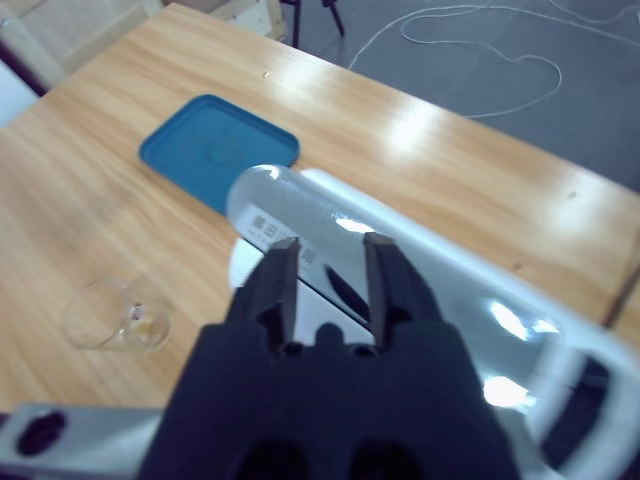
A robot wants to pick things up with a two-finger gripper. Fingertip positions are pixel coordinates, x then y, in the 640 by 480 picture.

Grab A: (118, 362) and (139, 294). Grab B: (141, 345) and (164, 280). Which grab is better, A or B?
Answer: A

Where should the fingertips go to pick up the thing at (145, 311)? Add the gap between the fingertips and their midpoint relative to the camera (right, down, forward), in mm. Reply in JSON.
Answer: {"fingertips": [[118, 365], [144, 293]], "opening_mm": 80, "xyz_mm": [-222, 84, 333]}

